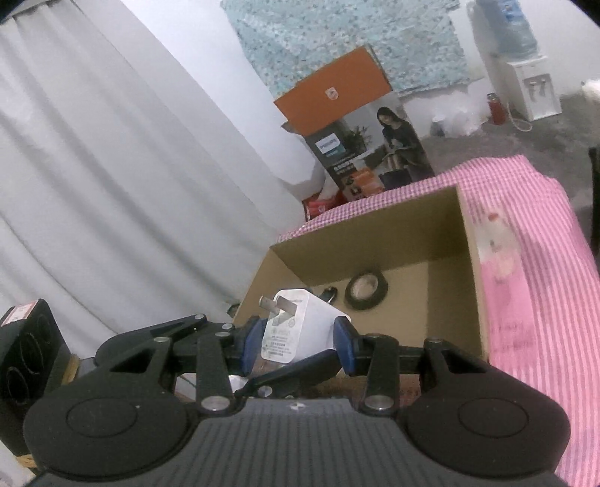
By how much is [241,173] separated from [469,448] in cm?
158.2

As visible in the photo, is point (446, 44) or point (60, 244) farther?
point (446, 44)

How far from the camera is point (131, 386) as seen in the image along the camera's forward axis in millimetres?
55

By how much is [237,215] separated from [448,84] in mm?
1466

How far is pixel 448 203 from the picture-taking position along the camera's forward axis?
297mm

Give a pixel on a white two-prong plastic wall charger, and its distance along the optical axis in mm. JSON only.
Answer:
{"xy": [300, 326], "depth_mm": 134}

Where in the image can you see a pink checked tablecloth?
(540, 270)

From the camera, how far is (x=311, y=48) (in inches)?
52.39

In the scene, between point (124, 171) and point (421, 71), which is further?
point (421, 71)

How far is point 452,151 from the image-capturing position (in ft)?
4.157

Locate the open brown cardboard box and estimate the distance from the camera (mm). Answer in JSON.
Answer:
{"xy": [409, 240], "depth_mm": 359}

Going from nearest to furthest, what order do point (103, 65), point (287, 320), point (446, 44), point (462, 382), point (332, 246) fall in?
point (462, 382) < point (287, 320) < point (332, 246) < point (103, 65) < point (446, 44)

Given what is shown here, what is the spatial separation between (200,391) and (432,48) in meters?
1.771

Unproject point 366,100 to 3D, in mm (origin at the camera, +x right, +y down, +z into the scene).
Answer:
(265, -597, 942)

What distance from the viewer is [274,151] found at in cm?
150.3

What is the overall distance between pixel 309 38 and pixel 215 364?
5.865 feet

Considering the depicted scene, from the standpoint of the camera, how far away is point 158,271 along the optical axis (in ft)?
3.802

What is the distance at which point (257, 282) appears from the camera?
16.47 inches

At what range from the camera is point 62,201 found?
2.738 feet

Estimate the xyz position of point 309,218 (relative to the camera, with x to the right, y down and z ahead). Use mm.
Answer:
(62, -203, 1526)
